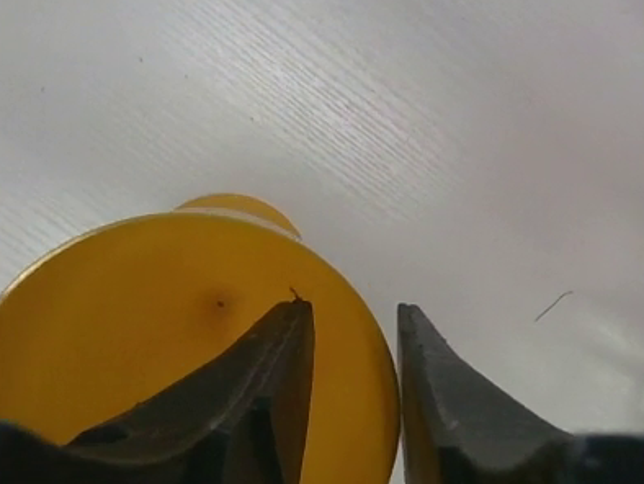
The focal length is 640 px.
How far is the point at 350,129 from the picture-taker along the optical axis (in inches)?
11.27

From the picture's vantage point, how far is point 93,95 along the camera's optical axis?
0.276 m

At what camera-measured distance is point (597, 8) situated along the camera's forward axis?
0.943ft

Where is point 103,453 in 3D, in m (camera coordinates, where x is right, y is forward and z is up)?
(-0.022, 0.066, -0.021)

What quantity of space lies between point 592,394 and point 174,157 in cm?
23.2

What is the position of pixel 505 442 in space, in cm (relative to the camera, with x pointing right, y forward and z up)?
(2.0, 6.8, -2.2)

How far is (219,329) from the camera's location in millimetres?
144

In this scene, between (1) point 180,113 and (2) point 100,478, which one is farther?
(1) point 180,113

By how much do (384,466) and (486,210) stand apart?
183mm

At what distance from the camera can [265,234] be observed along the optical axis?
5.40 inches

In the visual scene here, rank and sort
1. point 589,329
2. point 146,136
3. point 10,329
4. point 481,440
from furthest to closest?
point 589,329 → point 146,136 → point 10,329 → point 481,440

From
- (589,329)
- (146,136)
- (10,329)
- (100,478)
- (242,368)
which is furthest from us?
(589,329)

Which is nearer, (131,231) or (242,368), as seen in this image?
(242,368)

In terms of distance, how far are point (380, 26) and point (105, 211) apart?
14.4cm

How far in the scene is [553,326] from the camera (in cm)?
30.6

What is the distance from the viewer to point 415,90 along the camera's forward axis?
28.6 cm

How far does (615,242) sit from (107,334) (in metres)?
0.251

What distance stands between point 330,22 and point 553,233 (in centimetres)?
14.2

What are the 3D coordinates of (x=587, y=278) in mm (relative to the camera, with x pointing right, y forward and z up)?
(130, 304, -18)

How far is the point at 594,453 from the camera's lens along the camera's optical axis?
0.032 m

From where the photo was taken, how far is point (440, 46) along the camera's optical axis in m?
0.285

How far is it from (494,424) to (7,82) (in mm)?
262

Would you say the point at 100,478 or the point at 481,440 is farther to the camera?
the point at 481,440
